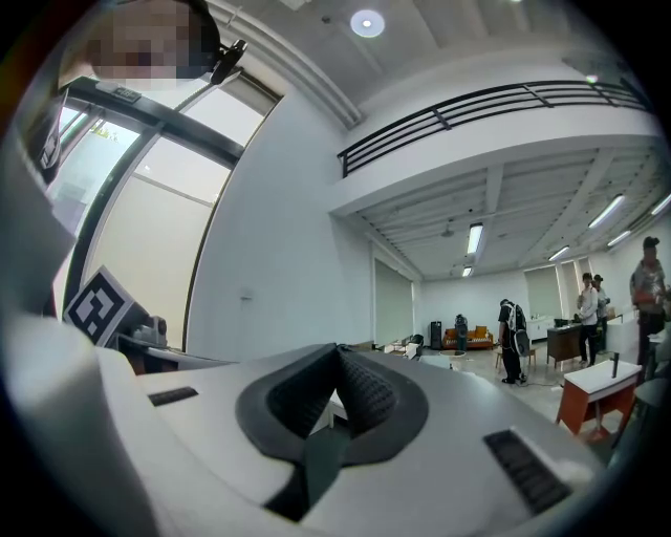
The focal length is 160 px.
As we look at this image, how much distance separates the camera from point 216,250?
963mm

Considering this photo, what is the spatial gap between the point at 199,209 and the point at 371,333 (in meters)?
2.716

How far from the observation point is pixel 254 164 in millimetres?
1262

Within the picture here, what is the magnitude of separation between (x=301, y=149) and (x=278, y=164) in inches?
22.37

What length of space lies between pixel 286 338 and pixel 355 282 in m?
1.299

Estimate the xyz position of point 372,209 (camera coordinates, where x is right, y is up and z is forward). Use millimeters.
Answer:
(552, 866, 2346)

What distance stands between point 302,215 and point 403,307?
13.919ft

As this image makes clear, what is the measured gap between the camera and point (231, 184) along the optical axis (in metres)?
1.082

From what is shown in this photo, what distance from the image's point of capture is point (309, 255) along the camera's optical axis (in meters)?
1.663

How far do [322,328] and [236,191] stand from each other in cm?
155.7

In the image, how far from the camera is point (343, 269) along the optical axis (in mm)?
2099

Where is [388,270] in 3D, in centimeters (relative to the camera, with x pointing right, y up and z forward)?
(135.6, -13.7, 405.9)

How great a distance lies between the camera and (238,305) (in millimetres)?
1028

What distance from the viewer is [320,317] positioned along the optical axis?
5.372ft

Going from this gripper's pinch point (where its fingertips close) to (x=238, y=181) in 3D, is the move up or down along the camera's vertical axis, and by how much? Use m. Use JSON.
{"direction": "up", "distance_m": 0.763}

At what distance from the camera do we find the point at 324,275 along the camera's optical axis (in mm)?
1798

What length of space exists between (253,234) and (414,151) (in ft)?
5.922

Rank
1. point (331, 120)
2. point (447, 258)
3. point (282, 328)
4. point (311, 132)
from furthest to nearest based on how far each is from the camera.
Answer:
1. point (447, 258)
2. point (331, 120)
3. point (311, 132)
4. point (282, 328)

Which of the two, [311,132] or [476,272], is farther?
[476,272]

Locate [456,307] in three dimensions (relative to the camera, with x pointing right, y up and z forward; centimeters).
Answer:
(462.5, -166.6, 515.9)

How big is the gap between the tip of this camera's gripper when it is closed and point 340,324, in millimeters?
1882

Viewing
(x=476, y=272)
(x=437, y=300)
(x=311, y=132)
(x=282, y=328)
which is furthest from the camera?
(x=437, y=300)

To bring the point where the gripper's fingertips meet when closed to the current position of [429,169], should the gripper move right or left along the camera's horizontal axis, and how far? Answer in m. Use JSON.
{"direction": "right", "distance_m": 0.878}

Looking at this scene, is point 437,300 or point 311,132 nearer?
point 311,132

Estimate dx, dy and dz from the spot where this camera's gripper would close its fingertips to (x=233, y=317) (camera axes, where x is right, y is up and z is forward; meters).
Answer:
(-0.736, -0.322, 0.875)

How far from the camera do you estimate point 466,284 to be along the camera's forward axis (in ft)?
16.932

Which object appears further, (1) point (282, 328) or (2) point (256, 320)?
(1) point (282, 328)
